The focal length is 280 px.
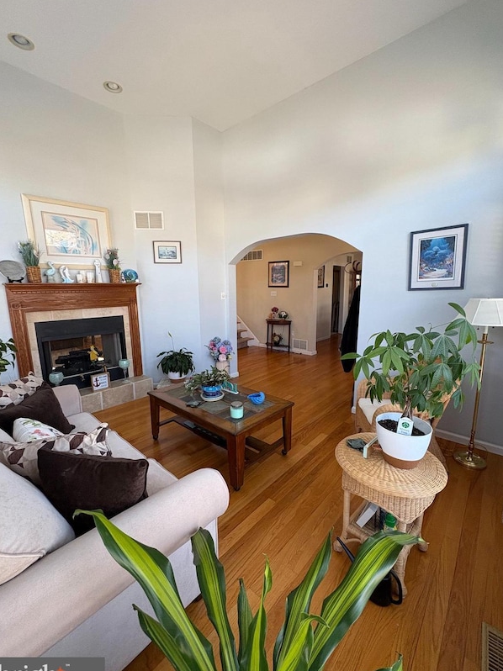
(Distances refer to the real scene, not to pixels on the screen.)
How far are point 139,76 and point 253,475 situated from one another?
13.7 ft

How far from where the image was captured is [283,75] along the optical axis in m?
3.09

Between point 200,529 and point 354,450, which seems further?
point 354,450

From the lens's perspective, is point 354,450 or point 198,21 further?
point 198,21

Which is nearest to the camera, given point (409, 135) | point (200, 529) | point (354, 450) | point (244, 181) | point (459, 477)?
point (200, 529)

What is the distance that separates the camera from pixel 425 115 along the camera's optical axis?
8.22 feet

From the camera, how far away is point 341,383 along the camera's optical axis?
13.8 ft

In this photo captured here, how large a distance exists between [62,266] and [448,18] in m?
4.40

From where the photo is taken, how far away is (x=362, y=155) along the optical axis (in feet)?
9.55

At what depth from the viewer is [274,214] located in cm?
380

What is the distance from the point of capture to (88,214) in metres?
3.59

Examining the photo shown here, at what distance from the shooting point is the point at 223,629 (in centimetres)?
73

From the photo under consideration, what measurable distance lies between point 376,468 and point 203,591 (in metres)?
0.90

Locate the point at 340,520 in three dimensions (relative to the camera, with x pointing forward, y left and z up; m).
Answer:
(1.75, -0.55, -1.16)

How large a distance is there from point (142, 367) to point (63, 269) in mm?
1591

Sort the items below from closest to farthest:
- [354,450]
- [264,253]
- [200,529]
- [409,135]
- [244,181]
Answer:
[200,529], [354,450], [409,135], [244,181], [264,253]

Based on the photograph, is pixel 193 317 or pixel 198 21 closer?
pixel 198 21

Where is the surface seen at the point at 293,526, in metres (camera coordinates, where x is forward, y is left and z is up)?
(1.72, -0.26, -1.17)

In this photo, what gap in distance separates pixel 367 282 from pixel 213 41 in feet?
8.94

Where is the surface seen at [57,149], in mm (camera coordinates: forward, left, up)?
(3315, 2218, 2135)

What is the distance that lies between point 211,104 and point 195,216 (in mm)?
1339

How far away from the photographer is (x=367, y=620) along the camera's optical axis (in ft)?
4.05

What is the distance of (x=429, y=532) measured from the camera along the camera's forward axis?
1675 millimetres
